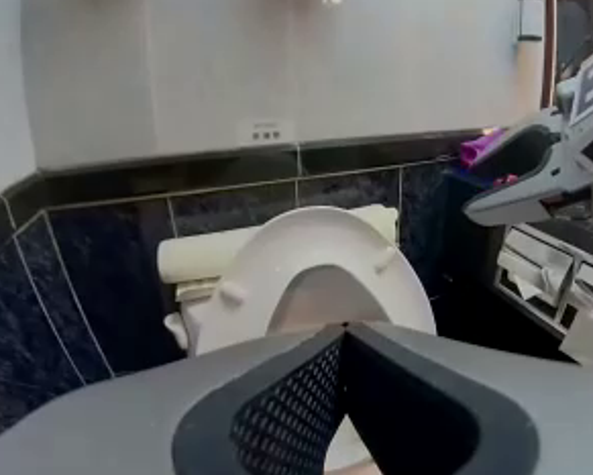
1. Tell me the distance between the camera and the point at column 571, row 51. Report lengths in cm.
around 56.9 cm
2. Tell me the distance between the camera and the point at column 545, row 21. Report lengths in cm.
around 52.7 cm
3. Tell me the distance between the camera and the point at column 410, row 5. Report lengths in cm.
around 45.7 cm
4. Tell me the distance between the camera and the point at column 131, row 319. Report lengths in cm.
around 62.3 cm
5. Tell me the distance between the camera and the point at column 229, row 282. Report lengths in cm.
around 40.0 cm
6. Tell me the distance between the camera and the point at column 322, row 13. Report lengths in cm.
around 43.9 cm
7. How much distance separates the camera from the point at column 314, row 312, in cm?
around 44.2 cm
